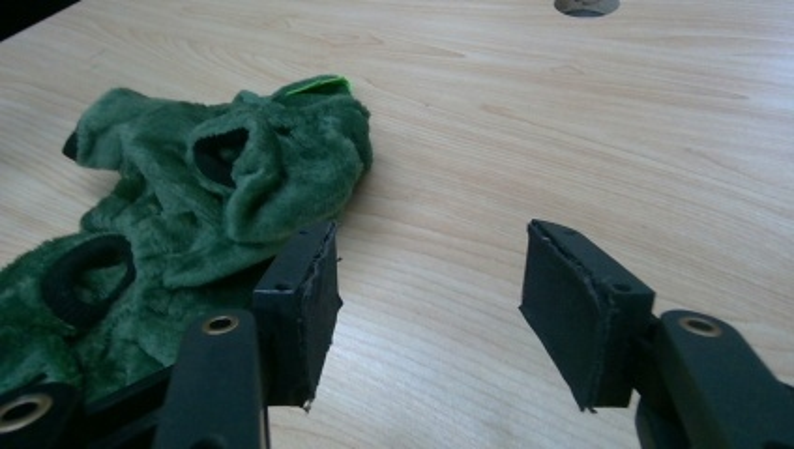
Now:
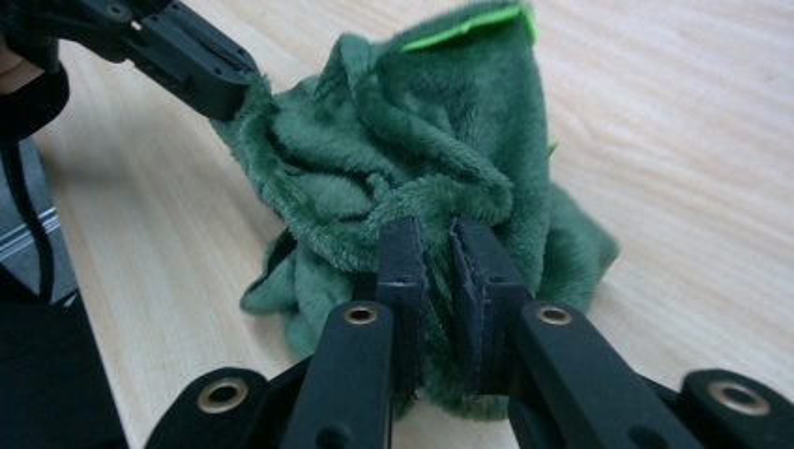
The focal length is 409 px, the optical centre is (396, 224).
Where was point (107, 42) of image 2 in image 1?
moved
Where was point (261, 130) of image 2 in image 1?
moved
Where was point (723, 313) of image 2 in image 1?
[388, 314]
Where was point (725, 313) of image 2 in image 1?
[389, 314]
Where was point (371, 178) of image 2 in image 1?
moved
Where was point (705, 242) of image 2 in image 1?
[377, 257]
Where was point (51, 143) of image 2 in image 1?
out of view
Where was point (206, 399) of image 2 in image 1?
on the gripper
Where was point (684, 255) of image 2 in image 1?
[361, 273]
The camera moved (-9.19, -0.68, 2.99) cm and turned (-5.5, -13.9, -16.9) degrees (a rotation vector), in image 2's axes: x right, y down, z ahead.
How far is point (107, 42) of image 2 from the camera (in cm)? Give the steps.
Match in image 1: it moved, so can't triangulate
Depth by eye: about 14.1 cm
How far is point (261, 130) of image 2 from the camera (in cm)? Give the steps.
Match in image 1: it moved, so can't triangulate
Depth by eye: about 15.2 cm
